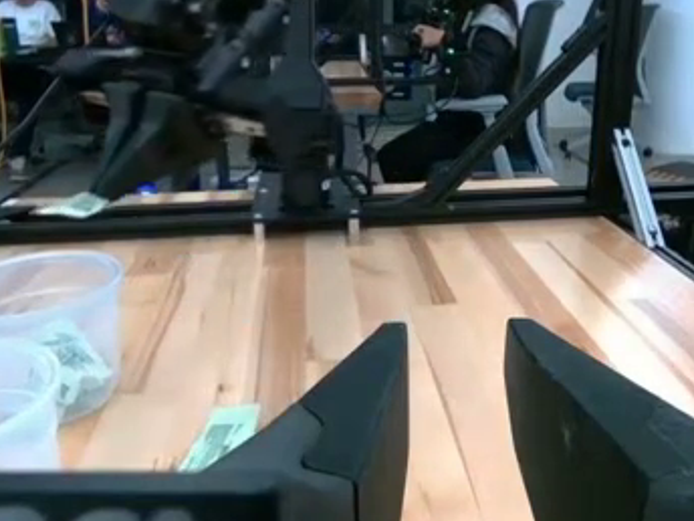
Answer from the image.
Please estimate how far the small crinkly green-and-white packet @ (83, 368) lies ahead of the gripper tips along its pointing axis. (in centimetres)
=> 25.4 centimeters.
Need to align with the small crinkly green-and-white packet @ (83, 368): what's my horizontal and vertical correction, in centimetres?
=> Left: 21.0 centimeters / down: 15.9 centimeters.
